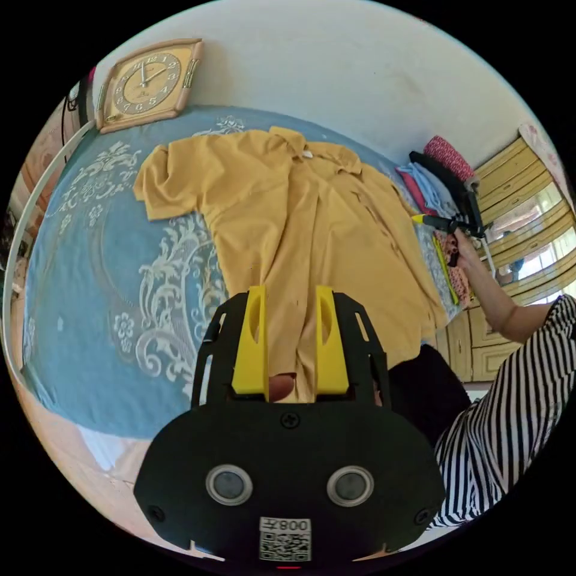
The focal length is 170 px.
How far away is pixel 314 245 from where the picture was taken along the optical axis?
34.4 cm

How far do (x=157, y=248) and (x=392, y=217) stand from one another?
0.671 meters

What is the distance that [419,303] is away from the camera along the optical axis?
1.397 ft

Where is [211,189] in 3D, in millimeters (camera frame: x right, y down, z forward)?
(-160, -212, 284)

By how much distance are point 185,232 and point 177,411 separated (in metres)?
0.301

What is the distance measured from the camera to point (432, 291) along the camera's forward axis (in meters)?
0.471

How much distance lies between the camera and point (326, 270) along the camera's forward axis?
34.1cm

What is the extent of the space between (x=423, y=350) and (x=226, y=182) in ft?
2.268

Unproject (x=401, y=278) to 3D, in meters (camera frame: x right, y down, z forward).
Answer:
(0.322, -0.044, 0.423)

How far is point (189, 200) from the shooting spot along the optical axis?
0.260 meters

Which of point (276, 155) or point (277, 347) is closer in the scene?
point (277, 347)

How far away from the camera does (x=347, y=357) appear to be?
0.240 feet

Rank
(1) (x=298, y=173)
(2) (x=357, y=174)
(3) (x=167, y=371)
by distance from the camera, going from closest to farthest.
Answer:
(3) (x=167, y=371) → (1) (x=298, y=173) → (2) (x=357, y=174)

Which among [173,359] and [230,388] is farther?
[173,359]

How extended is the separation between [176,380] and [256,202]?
1.167ft

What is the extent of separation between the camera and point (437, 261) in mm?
587

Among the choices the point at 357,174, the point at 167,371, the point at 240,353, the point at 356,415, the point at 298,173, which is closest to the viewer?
the point at 356,415

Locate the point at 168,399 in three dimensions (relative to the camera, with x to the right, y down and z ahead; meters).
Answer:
(-0.184, 0.160, 0.186)

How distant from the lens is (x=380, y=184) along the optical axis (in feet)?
1.710

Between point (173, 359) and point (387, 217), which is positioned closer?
point (173, 359)

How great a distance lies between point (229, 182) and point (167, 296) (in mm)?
266

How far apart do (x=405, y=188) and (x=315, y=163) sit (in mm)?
656

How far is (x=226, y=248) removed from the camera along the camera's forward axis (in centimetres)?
27.0
